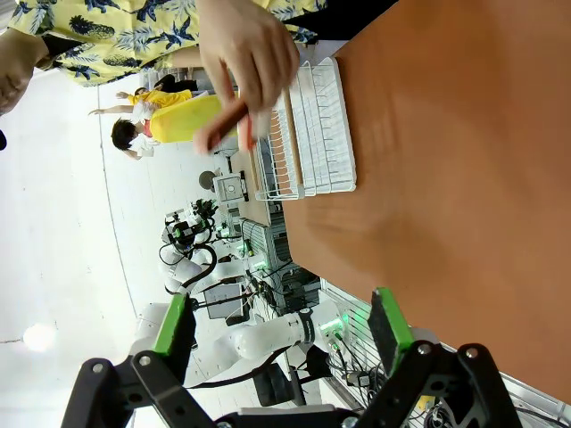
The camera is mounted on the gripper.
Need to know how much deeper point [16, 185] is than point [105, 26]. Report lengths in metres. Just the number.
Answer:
3.01
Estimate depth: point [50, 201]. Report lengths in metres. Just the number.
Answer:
3.83
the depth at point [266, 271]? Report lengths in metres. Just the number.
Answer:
2.21
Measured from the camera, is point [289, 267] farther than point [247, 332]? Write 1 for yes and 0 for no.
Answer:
1
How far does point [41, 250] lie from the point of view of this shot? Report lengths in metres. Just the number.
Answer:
3.76
